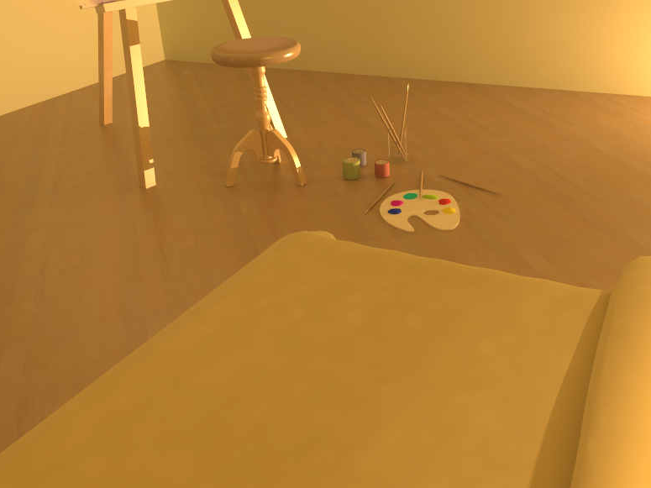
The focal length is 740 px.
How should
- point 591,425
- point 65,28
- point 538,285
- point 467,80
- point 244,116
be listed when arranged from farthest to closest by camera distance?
point 65,28
point 467,80
point 244,116
point 538,285
point 591,425

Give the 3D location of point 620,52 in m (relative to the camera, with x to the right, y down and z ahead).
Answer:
(1.52, -0.99, 3.79)

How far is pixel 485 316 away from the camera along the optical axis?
4.25 feet

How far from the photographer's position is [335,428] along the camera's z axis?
1063 millimetres

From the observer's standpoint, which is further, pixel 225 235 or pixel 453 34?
pixel 453 34

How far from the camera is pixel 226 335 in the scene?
1.30 meters

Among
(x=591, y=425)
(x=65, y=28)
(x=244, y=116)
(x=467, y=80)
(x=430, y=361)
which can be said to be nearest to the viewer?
(x=591, y=425)

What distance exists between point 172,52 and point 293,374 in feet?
14.8

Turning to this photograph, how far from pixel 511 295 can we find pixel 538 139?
2.15 metres

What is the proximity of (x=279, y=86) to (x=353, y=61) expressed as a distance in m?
0.50

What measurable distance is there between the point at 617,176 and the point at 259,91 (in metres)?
1.45

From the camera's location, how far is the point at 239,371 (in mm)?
1202

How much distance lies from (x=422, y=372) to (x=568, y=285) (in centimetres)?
38

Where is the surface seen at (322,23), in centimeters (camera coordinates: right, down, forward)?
(-2, -137, 458)

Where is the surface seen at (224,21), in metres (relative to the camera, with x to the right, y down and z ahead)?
(-0.67, -1.48, 4.95)

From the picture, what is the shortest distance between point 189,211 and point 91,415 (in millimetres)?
1788

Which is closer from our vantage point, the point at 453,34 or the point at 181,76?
the point at 453,34

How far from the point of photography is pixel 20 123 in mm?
4108

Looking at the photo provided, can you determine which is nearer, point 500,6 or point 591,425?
point 591,425

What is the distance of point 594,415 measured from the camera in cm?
95

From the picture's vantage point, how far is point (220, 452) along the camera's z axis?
1.04 meters

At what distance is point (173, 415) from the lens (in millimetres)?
1113

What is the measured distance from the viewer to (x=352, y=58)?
15.0ft
